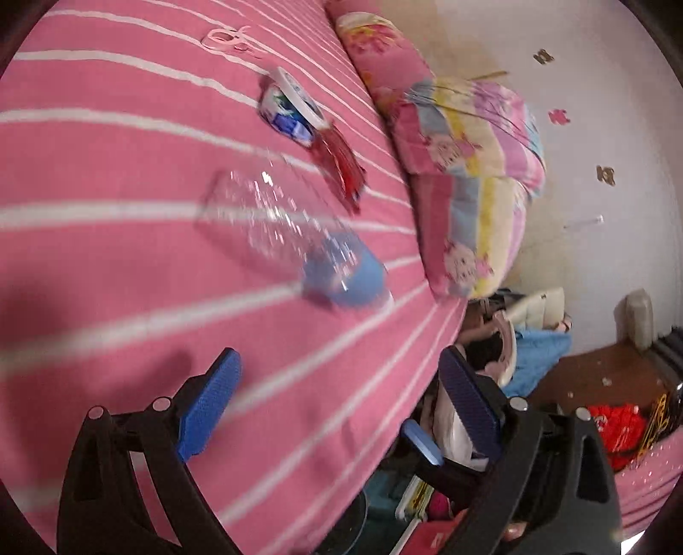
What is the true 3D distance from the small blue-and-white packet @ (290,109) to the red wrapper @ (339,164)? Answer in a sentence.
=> The small blue-and-white packet @ (290,109) and the red wrapper @ (339,164) are 3.6 in apart.
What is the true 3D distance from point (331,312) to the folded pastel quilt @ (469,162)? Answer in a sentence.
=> Point (331,312) and the folded pastel quilt @ (469,162) are 19.2 in apart.
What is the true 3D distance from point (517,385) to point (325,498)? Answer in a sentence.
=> Point (517,385) and point (325,498) are 53.2 in apart.
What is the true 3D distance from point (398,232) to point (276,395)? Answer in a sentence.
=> Point (398,232) and point (276,395) are 16.0 in apart.
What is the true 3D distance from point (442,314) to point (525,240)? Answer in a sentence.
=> Point (442,314) and point (525,240) are 50.1 in apart.
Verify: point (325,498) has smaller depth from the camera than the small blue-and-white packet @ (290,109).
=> Yes.
